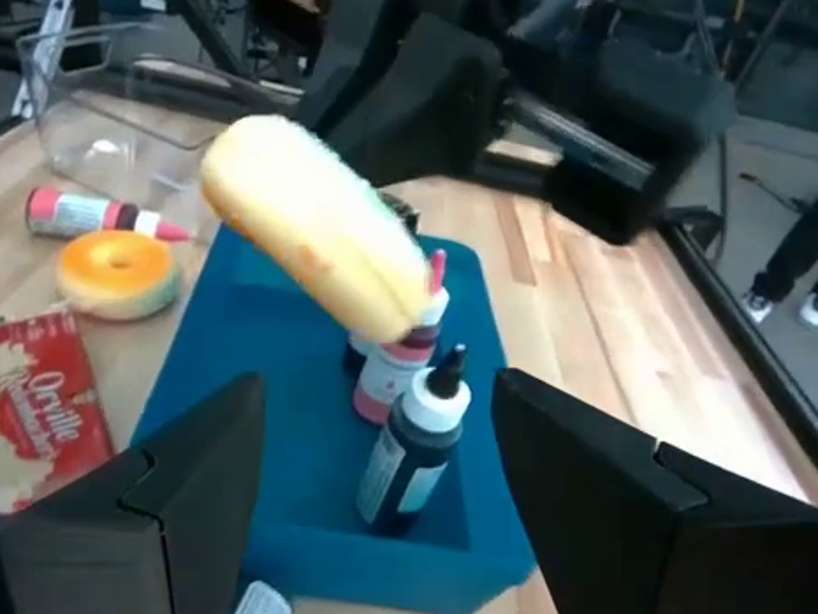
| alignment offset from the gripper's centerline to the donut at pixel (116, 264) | left by 6.6in / down by 2.4in |
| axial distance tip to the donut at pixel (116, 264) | 11.3in |
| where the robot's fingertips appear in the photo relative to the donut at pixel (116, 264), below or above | below |
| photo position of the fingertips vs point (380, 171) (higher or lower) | lower |
